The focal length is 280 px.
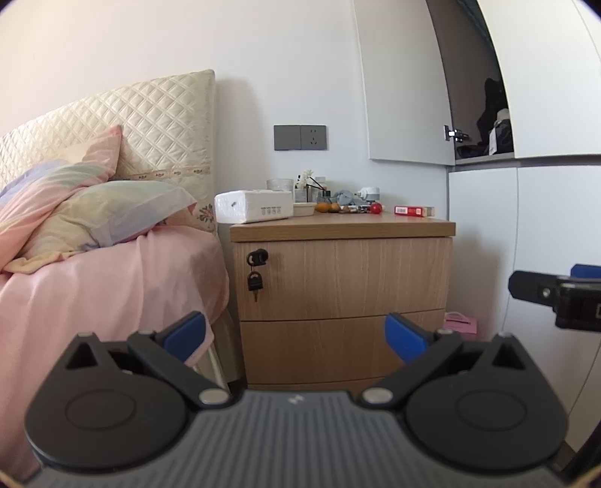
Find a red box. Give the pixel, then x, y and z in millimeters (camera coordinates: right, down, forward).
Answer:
(413, 211), at (267, -88, 604)

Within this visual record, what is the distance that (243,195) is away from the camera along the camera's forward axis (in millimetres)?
483

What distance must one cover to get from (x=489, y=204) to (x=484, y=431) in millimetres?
907

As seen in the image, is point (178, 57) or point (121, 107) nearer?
point (121, 107)

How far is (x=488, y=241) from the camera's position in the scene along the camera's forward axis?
29.33 inches

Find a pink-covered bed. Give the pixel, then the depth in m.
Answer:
[105, 285], 0.249 m

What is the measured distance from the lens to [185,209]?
72.8 cm

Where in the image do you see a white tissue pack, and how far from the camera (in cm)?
(254,205), 49.9 cm

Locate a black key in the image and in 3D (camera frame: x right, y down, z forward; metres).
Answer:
(254, 280), at (-0.072, 0.051, 0.453)

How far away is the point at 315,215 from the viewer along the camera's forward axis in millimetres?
642

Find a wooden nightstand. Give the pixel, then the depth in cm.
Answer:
(344,278), 48.0 cm

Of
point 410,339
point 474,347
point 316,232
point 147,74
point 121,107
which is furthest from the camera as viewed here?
point 147,74

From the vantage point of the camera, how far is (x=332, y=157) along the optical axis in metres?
0.902

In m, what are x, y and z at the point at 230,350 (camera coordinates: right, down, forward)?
(-0.177, 0.261, 0.671)

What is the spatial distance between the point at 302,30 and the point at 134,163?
757mm

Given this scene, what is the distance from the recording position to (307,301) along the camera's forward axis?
486mm

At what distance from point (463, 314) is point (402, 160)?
60.5 centimetres

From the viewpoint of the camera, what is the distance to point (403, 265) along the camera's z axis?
478 mm

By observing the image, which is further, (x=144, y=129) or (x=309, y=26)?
(x=309, y=26)

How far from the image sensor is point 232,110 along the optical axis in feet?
2.744

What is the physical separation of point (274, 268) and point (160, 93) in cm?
67.7

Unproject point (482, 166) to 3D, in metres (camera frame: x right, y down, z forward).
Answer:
(0.621, -0.280, 0.759)
